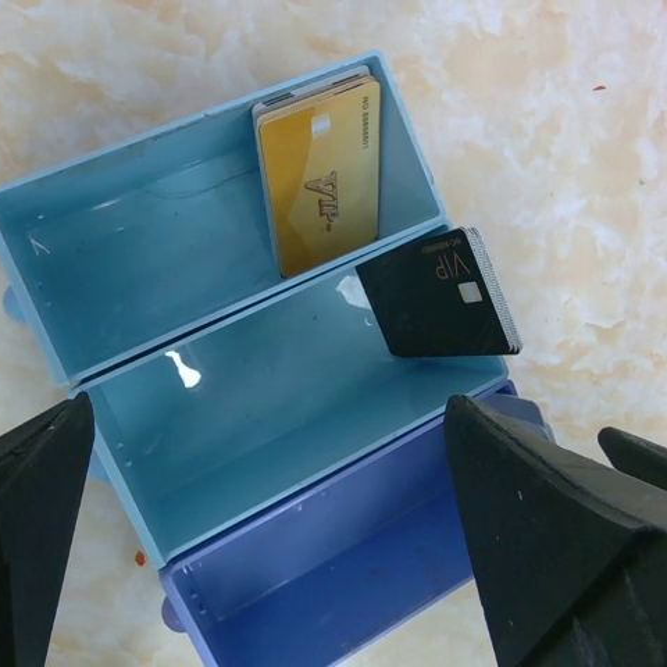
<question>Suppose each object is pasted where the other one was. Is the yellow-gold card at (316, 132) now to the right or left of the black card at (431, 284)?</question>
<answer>right</answer>
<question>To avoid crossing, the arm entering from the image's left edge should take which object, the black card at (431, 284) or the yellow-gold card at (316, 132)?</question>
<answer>the yellow-gold card</answer>
